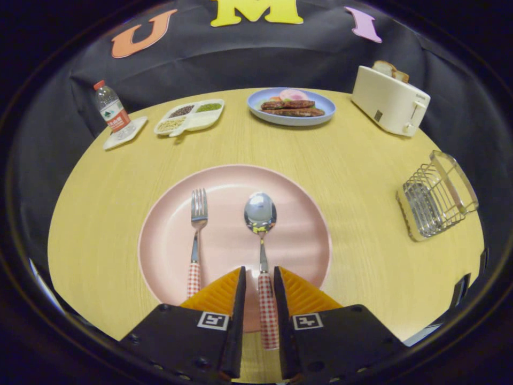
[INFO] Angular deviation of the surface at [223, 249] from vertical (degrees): 89
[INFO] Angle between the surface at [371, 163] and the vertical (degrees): 90
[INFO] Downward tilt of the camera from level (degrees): 56
